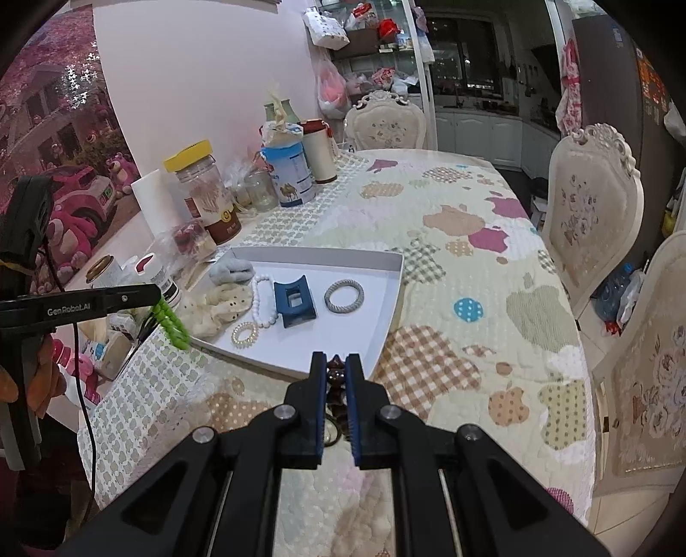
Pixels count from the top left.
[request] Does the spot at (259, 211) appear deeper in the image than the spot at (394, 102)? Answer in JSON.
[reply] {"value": false}
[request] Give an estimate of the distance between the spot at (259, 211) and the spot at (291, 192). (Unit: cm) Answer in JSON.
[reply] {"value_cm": 11.2}
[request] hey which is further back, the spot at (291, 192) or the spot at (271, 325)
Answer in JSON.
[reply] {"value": "spot at (291, 192)"}
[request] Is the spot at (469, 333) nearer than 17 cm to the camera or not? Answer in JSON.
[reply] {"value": false}
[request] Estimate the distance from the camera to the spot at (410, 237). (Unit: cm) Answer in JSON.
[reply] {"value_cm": 45.0}
